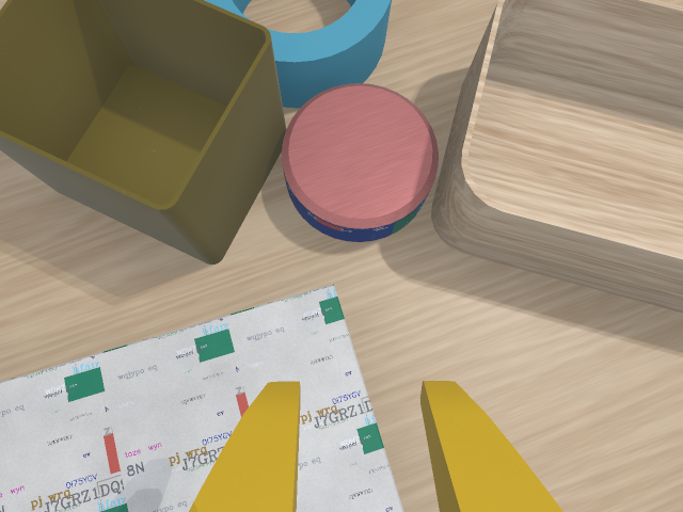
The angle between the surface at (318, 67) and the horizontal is 90 deg.
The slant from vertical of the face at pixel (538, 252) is 0 deg.
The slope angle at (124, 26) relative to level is 90 deg.
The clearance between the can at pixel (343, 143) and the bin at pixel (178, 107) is 0.5 cm.
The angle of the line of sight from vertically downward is 14 deg.
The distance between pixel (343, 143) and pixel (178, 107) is 11.1 cm.
